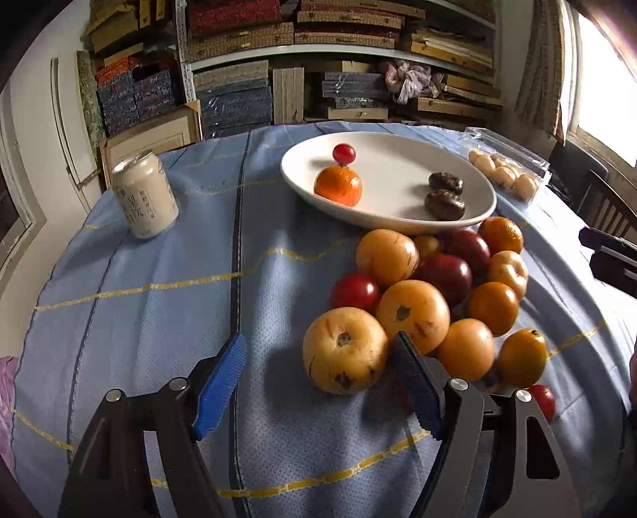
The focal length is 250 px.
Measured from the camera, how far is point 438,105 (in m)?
1.024

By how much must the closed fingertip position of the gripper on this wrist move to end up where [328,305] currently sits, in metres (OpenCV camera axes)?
(0.006, -0.011, 0.036)

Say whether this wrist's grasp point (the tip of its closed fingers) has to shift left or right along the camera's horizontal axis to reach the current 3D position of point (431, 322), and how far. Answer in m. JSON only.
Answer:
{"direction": "right", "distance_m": 0.059}

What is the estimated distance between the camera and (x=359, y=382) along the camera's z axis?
102 mm

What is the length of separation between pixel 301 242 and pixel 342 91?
1266 mm

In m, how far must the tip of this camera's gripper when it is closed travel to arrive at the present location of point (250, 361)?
0.046

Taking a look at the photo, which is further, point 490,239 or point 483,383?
point 490,239

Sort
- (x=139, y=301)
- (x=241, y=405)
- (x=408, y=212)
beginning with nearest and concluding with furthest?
(x=241, y=405) → (x=139, y=301) → (x=408, y=212)

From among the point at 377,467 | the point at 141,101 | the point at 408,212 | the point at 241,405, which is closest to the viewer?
the point at 377,467

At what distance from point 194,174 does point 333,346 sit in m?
0.374

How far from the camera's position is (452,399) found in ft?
0.214

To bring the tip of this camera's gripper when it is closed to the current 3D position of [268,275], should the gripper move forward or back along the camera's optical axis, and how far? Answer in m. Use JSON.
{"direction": "forward", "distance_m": 0.047}

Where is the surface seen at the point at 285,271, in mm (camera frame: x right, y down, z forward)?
(-26, 0, 182)

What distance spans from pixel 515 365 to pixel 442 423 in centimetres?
9.4

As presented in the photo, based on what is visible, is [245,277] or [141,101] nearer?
[245,277]

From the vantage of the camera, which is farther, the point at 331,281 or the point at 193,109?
the point at 193,109

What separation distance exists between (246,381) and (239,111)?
4.447 ft

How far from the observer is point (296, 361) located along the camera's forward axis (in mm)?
137

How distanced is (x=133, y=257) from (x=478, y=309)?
12.53 inches

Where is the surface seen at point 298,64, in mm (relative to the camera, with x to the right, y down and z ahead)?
(-113, -1129, 981)

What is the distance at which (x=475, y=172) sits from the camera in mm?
261

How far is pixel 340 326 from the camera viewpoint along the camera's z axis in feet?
0.381

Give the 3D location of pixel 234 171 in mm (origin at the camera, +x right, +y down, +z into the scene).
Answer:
(-128, -150, 334)

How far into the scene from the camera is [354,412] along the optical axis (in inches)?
4.58

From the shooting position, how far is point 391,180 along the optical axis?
0.286m

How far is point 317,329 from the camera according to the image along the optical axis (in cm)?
12.0

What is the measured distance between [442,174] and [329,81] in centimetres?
116.8
